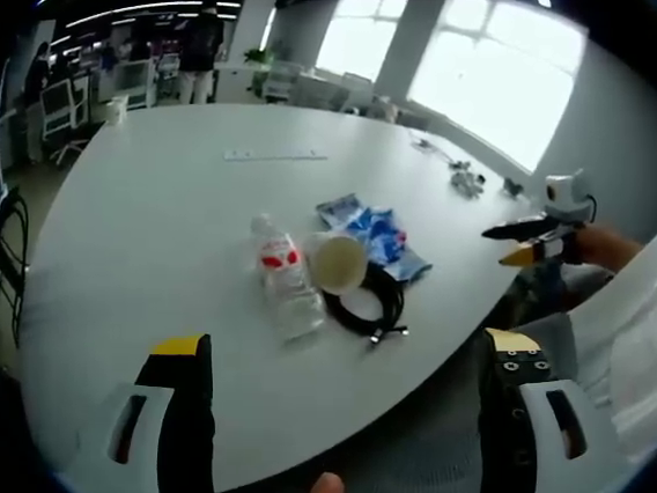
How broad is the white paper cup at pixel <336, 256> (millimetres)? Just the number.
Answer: 71
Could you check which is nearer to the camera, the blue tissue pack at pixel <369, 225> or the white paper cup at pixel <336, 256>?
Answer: white paper cup
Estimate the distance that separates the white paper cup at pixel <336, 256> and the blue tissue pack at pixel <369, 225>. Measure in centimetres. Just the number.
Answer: 14.1
